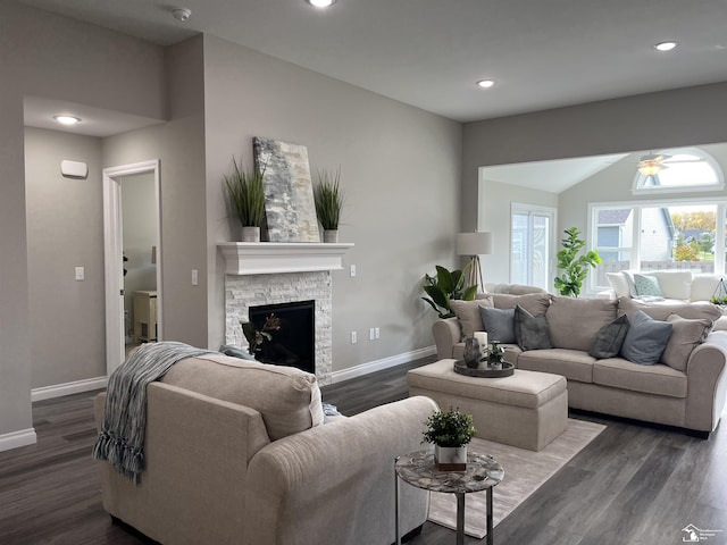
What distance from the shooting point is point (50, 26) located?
390 cm

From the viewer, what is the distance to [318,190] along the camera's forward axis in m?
5.25

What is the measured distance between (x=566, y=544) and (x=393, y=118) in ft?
15.6

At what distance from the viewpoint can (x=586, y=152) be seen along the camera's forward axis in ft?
21.0

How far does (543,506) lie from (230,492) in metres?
1.73

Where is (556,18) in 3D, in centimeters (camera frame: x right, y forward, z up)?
(138, 398, 182)

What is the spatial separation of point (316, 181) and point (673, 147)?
12.4 ft

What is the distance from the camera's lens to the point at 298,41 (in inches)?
175

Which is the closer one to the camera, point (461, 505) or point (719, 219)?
point (461, 505)

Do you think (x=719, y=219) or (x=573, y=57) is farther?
(x=719, y=219)

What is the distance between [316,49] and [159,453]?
3.50 metres

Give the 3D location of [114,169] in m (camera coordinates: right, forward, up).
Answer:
(-2.30, 5.12, 0.95)

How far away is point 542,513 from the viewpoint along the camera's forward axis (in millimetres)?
2840

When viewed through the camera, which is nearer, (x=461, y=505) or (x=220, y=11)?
(x=461, y=505)

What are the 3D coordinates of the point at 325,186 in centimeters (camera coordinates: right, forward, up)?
(-36, 528, 81)

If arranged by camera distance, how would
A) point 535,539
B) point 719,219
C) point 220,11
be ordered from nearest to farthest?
point 535,539 < point 220,11 < point 719,219

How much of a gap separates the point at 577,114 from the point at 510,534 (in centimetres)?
522

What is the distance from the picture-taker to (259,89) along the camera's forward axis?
15.5 feet

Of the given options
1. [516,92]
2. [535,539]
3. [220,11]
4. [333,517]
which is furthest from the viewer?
[516,92]

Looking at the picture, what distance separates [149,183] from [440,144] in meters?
3.85

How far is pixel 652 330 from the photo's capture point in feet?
14.0

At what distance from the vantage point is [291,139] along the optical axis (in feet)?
16.4

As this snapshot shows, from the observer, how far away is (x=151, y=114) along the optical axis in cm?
454
